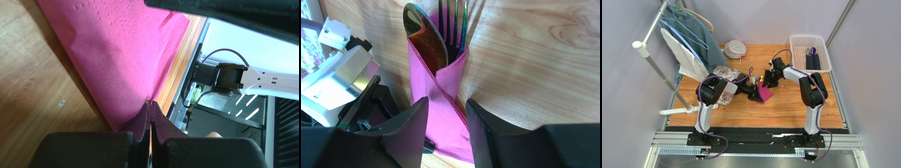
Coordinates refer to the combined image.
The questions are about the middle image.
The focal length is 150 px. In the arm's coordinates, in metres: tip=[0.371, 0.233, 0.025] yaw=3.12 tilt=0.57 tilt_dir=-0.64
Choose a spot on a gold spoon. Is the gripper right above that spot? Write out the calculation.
Gold spoon: pixel (425, 38)
Going straight down, the gripper lands at: (448, 100)
Offset right in the image ≈ -0.019 m
Offset up in the image ≈ 0.060 m
Image right, in the arm's axes = (cos(yaw), sin(yaw)) = (cos(3.12), sin(3.12)) = (-1.000, 0.022)
Image up, in the arm's axes = (-sin(yaw), cos(yaw)) = (-0.022, -1.000)
Move = offset right × image right + offset up × image up = -0.019 × (-1.000, 0.022) + 0.060 × (-0.022, -1.000) = (0.018, -0.060) m
Target = tip + move = (0.371, 0.233) + (0.018, -0.060) = (0.389, 0.173) m
Length of the move = √(0.018² + (-0.060)²) = 0.063 m
Lined up (within 0.02 m)? 0.063 ≥ 0.02, so no
